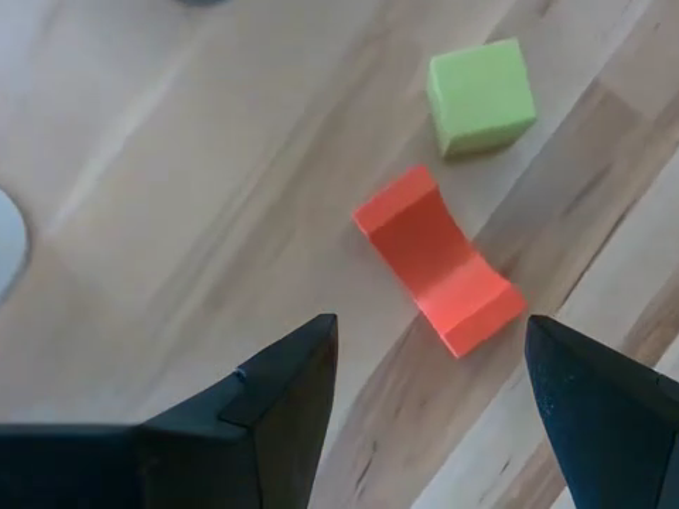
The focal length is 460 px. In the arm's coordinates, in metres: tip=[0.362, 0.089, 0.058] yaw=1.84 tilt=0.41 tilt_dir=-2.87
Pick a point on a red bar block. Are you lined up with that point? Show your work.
Red bar block: pixel (468, 299)
Going straight down, the gripper lands at: (426, 320)
Offset right in the image: about 0.015 m
Offset up in the image: about 0.008 m
Image right, in the arm's axes = (cos(yaw), sin(yaw)) = (cos(1.84), sin(1.84)) = (-0.266, 0.964)
Image up, in the arm's axes = (-sin(yaw), cos(yaw)) = (-0.964, -0.266)
Move = offset right * image right + offset up * image up = 0.015 * (-0.266, 0.964) + 0.008 * (-0.964, -0.266) = (-0.012, 0.012) m
New position = tip + move = (0.362, 0.089) + (-0.012, 0.012) = (0.350, 0.101) m
Distance to move = sqrt((-0.012)^2 + 0.012^2) = 0.017 m
Lined up (within 0.02 m)? 0.017 < 0.02, so yes
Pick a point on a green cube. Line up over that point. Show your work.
Green cube: pixel (477, 89)
Going straight down, the gripper lands at: (426, 320)
Offset right in the image: about 0.017 m
Offset up in the image: about 0.079 m
Image right, in the arm's axes = (cos(yaw), sin(yaw)) = (cos(1.84), sin(1.84)) = (-0.266, 0.964)
Image up, in the arm's axes = (-sin(yaw), cos(yaw)) = (-0.964, -0.266)
Move = offset right * image right + offset up * image up = 0.017 * (-0.266, 0.964) + 0.079 * (-0.964, -0.266) = (-0.081, -0.005) m
New position = tip + move = (0.362, 0.089) + (-0.081, -0.005) = (0.281, 0.084) m
Distance to move = sqrt((-0.081)^2 + (-0.005)^2) = 0.081 m
Lined up before moving (within 0.02 m)? 0.081 >= 0.02, so no
